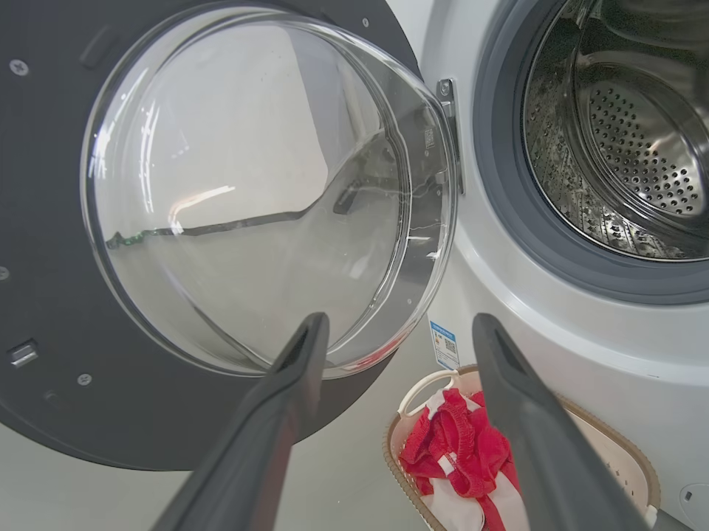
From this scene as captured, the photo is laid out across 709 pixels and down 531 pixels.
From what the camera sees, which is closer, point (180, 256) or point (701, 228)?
point (180, 256)

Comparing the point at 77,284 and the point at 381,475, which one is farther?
the point at 381,475

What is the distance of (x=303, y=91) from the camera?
10.29 inches

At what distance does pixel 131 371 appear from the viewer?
22.8cm

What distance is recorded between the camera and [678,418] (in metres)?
0.32

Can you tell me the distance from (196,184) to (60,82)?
0.259ft

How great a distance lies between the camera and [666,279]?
11.70 inches

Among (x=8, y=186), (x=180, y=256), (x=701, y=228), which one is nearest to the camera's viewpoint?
(x=8, y=186)

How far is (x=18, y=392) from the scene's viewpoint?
0.633 ft

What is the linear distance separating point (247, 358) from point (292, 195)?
0.407 ft

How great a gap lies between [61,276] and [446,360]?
23.03 inches

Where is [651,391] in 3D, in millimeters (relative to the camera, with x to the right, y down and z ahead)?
(297, 127, 333)

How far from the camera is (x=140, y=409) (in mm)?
236

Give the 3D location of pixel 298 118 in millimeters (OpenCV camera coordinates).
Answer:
(-40, -106, 264)

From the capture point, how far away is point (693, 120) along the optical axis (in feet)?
1.45

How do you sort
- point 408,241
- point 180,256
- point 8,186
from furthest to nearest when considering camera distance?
point 408,241, point 180,256, point 8,186

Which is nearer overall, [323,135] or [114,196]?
[114,196]

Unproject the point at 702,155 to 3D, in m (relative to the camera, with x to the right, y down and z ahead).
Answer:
(0.495, -0.158, 0.458)

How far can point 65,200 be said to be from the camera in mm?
194

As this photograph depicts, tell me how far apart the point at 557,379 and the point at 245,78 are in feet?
1.52

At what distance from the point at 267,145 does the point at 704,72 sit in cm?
53.7

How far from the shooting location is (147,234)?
221 millimetres
